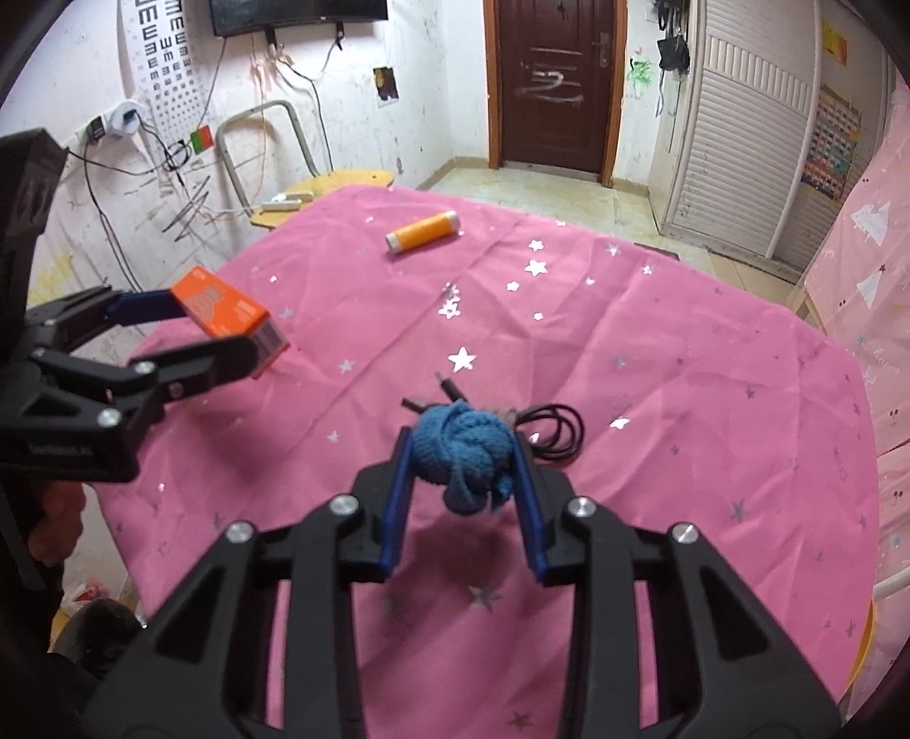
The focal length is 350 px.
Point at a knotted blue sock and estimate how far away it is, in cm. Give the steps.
Pixel: (462, 447)
Edge pixels: (414, 458), (511, 457)
Size in the image = √((511 - 414)² + (458 - 457)²) = 97 px
Actual size ≈ 3.0 cm
Depth = focal length × actual size / size in the image = 350 × 3.0 / 97 = 10.8 cm
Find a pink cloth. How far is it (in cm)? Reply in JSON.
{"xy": [747, 435], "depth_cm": 13.9}
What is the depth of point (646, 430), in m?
0.15
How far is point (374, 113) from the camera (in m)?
1.33
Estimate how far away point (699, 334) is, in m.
0.19
